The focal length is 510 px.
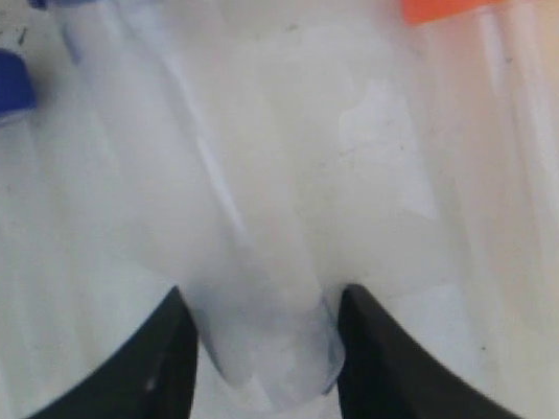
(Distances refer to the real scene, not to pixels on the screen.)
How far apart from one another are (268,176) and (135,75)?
35 mm

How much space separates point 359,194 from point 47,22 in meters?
0.07

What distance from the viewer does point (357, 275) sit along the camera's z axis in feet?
0.40

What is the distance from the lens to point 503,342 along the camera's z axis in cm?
13.0

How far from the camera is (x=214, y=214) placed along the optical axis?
11.2 cm

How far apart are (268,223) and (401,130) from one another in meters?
0.04

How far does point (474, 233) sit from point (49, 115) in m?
0.10

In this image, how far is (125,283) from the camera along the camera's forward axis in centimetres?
12.2

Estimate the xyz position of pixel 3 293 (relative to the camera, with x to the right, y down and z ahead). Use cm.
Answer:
(-6.8, 2.1, 12.8)

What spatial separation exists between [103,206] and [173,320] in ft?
0.12

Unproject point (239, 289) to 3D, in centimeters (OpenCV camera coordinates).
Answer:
(-0.9, 1.8, 11.6)

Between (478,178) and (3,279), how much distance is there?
11.5 cm

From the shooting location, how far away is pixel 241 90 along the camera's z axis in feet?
0.35

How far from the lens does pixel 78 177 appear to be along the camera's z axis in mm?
114

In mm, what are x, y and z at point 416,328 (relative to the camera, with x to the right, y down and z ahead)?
(34, 29, 129)

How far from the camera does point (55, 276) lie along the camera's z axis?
123 millimetres

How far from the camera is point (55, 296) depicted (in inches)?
4.93

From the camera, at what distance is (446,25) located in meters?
0.11

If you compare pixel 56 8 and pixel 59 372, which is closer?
pixel 56 8
